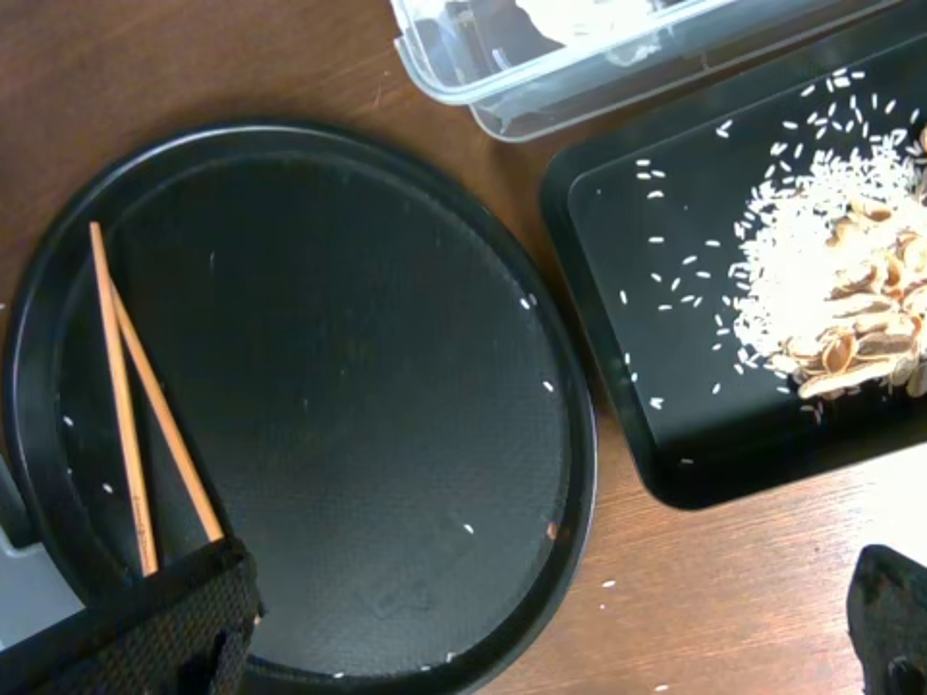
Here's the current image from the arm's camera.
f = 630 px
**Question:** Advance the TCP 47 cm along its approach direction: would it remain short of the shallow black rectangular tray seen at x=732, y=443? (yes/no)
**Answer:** No.

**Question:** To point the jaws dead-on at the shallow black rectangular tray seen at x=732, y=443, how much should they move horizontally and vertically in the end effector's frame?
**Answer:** Right: 9.7 cm, down: 11.6 cm.

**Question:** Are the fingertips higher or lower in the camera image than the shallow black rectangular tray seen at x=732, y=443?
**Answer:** Lower.

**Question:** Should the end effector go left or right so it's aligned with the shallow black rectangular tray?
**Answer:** Right.

